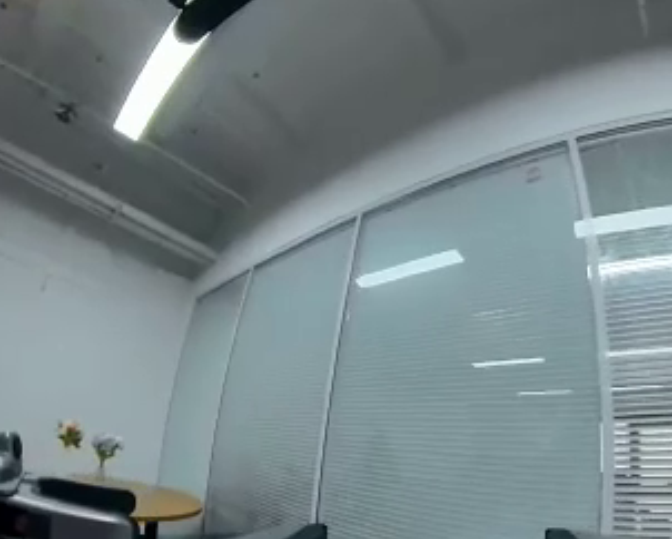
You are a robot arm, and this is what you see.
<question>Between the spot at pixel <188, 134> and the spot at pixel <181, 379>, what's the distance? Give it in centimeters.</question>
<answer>230 cm</answer>
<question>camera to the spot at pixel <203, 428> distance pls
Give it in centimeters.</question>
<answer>222 cm</answer>
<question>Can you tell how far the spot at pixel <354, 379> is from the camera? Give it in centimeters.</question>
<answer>135 cm</answer>
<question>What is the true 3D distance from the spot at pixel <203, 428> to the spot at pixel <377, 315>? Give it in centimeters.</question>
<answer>164 cm</answer>
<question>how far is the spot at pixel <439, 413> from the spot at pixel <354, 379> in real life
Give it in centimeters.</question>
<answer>44 cm</answer>
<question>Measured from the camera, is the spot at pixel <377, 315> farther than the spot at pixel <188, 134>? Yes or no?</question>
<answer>no</answer>
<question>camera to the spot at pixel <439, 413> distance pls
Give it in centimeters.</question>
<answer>99 cm</answer>
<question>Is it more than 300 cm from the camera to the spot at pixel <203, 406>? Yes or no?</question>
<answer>no</answer>
